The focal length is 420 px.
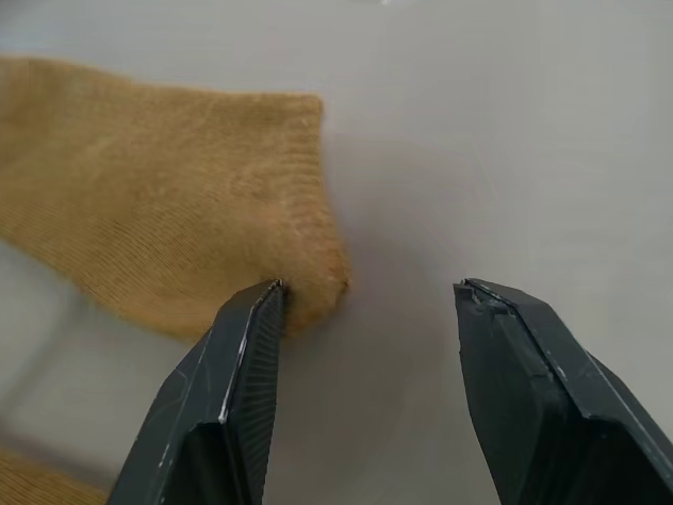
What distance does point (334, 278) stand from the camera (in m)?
0.10

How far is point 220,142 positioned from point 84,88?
0.191 feet

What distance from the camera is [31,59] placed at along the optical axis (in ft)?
0.47

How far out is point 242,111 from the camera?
0.12 metres

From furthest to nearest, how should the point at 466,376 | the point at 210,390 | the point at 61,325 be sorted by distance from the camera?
the point at 61,325, the point at 466,376, the point at 210,390

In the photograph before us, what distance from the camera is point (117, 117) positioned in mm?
131

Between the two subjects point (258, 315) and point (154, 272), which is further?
point (154, 272)

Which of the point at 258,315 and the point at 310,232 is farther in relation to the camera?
the point at 310,232

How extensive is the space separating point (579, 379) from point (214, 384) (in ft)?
0.18

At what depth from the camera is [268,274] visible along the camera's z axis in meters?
0.10

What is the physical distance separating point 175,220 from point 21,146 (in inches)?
2.54

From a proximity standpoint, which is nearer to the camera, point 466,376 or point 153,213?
point 466,376

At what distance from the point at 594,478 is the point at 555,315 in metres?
0.03

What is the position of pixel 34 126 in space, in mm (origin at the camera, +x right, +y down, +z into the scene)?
(-98, -41, 134)

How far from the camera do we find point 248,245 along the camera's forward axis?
0.10 metres

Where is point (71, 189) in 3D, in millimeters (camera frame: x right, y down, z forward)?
(-77, -19, 121)

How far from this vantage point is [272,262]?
0.332ft

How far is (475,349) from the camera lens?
0.272 ft

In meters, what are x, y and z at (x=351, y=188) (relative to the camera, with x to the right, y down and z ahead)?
(0.004, -0.018, 0.119)

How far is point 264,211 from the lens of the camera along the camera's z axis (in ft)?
0.35

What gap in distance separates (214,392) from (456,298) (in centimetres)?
5.8

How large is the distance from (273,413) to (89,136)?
0.345 ft

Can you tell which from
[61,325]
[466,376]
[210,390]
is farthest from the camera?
[61,325]
